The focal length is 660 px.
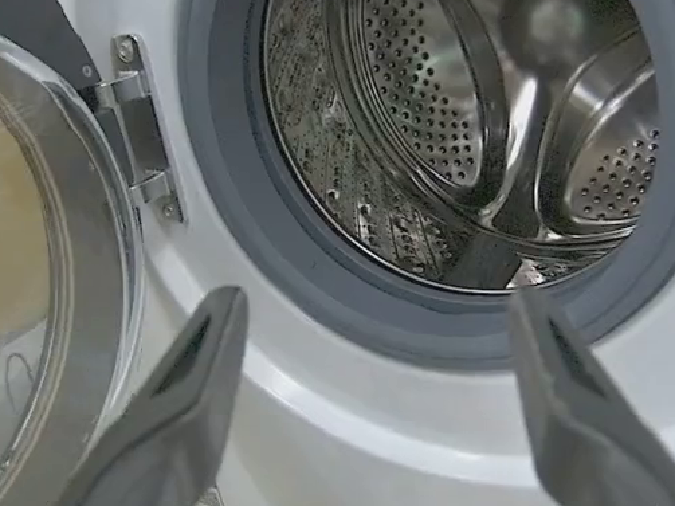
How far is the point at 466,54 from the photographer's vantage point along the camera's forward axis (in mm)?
725

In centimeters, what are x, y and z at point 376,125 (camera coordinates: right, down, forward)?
(4.6, -14.8, 77.3)

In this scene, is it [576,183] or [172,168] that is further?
[576,183]

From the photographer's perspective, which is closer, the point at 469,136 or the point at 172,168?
the point at 172,168

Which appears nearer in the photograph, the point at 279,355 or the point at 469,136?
the point at 279,355

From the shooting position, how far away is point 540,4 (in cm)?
67.5

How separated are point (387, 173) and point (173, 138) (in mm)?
333

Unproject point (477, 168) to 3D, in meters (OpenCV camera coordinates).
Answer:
(0.165, -0.100, 0.777)

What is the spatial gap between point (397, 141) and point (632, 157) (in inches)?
10.16

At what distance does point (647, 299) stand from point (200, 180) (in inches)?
12.44

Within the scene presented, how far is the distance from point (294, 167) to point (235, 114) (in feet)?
0.22

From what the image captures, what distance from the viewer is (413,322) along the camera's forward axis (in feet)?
1.53

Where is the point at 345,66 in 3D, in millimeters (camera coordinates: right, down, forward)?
(10, -211, 753)

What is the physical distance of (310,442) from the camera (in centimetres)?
53.6

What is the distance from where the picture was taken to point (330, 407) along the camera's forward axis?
0.52 metres

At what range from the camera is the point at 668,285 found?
1.138ft

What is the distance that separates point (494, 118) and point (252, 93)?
352 millimetres

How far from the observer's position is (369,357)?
19.02 inches

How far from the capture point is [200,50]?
439 mm

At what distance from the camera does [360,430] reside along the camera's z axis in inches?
20.05

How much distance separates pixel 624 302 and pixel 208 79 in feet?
0.98
